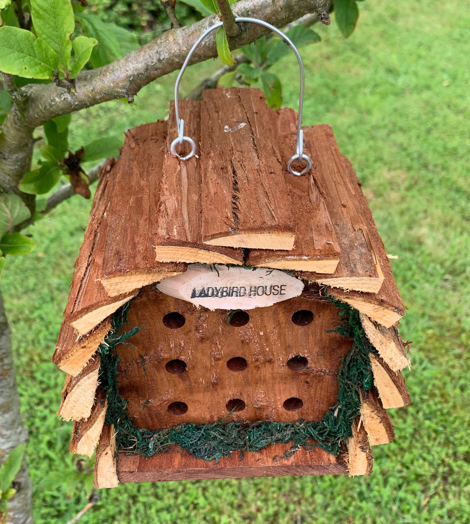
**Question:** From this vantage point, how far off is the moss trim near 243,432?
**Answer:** Looks like 41.4 cm.

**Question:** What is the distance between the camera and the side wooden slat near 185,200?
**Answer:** That's 34.2 cm.

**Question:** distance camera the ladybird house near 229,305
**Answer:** 35.7 cm or so.

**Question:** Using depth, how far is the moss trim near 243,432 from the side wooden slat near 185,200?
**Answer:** About 14.4 cm.

